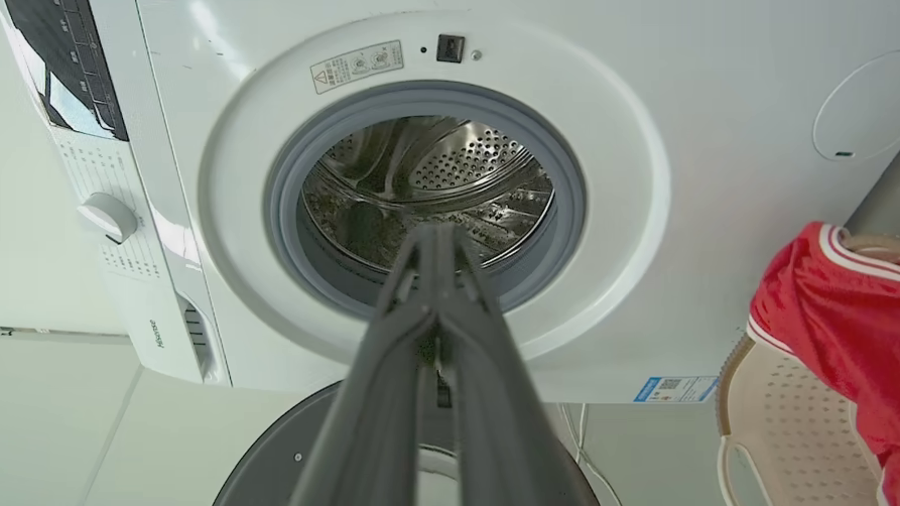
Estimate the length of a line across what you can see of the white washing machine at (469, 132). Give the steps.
Physical size ≈ 82.2 cm
Edges: (42, 117), (897, 149)
Size in pixels = √((897 − 42)² + (149 − 117)²) = 856 px
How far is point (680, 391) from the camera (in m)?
0.730
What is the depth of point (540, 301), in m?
0.623
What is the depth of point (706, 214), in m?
0.514
